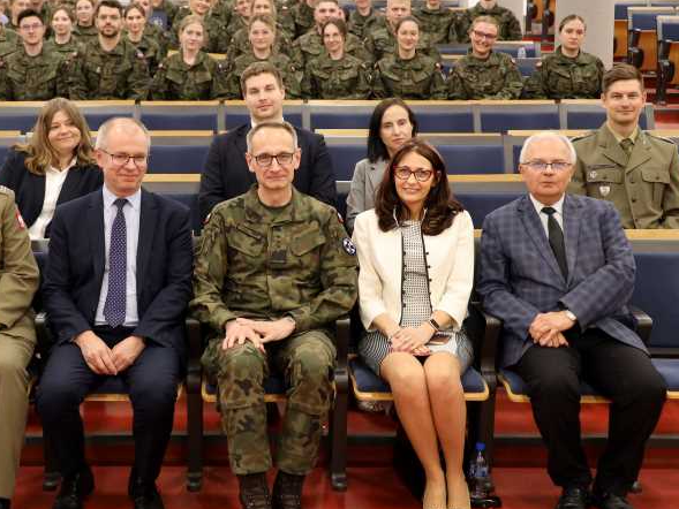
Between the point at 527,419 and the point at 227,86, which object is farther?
the point at 227,86

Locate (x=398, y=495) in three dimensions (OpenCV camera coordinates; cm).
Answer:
(19, 80, 350)

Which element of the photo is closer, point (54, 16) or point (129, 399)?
point (129, 399)

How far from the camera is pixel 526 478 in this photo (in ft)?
12.1

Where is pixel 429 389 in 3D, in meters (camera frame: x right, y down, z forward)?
(0.28, 0.42, 3.31)

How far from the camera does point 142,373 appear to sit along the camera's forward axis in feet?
10.8

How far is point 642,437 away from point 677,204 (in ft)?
5.13

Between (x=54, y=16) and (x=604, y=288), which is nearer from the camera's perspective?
(x=604, y=288)

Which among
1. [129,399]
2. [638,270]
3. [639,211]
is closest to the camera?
[129,399]

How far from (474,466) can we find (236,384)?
850 millimetres

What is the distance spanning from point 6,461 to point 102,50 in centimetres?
462

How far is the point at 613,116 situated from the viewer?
15.1 feet

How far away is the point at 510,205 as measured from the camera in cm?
370

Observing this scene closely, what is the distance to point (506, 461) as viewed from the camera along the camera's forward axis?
3820 mm

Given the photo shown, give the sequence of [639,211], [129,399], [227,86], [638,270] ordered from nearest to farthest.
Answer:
1. [129,399]
2. [638,270]
3. [639,211]
4. [227,86]

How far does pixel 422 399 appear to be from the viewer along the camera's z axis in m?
3.29

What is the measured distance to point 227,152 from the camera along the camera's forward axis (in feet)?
14.2

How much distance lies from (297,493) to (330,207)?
0.98 meters

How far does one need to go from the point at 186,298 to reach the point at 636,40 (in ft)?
25.9

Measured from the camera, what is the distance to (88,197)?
3.58 metres

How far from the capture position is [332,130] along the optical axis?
578cm

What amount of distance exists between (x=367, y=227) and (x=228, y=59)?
398 cm

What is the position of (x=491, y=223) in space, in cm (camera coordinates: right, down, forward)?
(52, -11, 369)
